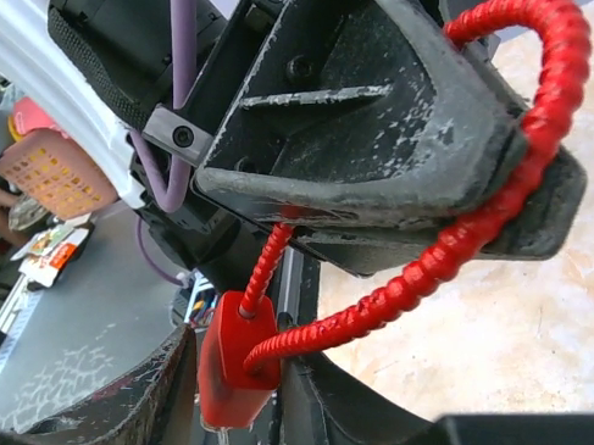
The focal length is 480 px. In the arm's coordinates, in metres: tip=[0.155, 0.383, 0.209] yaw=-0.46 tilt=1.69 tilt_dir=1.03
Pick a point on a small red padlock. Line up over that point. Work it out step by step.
Small red padlock: at (232, 394)
Spot straight below the gripper: (240, 332)
Gap right in the image ≈ -0.003 m
Gap up in the image ≈ -0.021 m
Image right, in the arm's axes = (cos(yaw), sin(yaw)) = (cos(-0.46), sin(-0.46)) = (0.896, -0.444)
Image up, in the arm's axes = (-sin(yaw), cos(yaw)) = (0.444, 0.896)
Move = gap right · image right + gap up · image up = -0.003 · (0.896, -0.444) + (-0.021) · (0.444, 0.896) = (-0.012, -0.017) m
Target = tip + move = (0.155, 0.383) + (-0.012, -0.017) = (0.143, 0.366) m
Length of the move = √((-0.012)² + (-0.017)²) = 0.021 m
Lined up to begin with (within 0.02 m)? 0.021 ≥ 0.02, so no
